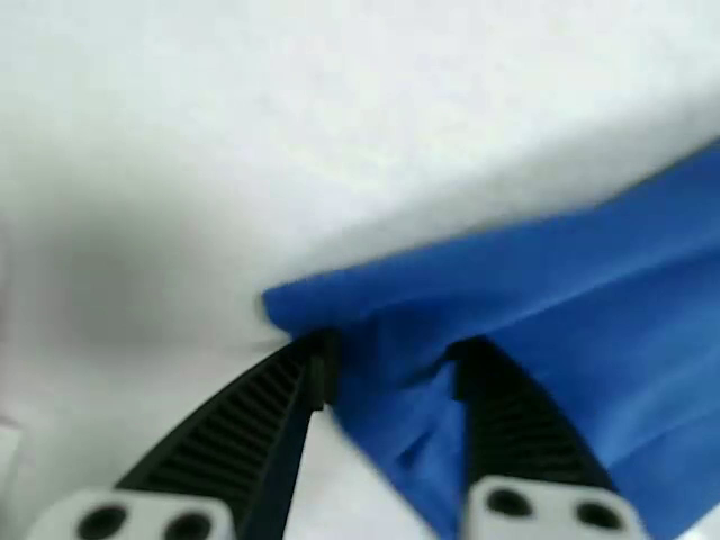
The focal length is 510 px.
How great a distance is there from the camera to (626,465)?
0.16 m

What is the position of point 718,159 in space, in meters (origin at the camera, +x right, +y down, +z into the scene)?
(0.074, -0.023, 0.104)

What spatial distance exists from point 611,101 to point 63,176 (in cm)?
10.6

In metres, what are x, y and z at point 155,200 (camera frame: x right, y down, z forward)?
(-0.041, -0.014, 0.102)

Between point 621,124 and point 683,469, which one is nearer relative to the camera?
point 621,124

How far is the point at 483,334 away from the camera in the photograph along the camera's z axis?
0.13m

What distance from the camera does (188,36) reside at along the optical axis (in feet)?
0.28

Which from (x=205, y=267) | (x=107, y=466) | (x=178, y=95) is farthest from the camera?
(x=107, y=466)

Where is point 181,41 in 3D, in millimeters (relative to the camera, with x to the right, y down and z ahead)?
(-30, -38, 85)

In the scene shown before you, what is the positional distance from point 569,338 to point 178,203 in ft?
0.33

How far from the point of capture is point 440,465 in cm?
14.7

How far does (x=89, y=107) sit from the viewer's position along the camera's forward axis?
9.0 cm

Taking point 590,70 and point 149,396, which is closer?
point 590,70

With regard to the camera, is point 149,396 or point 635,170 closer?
point 635,170

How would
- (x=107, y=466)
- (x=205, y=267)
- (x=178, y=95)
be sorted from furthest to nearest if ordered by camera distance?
(x=107, y=466) > (x=205, y=267) > (x=178, y=95)

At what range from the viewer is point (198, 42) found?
0.280 feet

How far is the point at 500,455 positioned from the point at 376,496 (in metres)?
0.10

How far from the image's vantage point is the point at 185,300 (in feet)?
0.38

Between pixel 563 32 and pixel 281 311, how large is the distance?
0.265 feet

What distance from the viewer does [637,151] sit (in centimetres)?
10.5

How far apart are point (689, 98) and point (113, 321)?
13.1cm

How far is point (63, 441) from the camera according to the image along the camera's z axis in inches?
5.47

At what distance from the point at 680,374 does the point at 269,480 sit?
0.11 meters
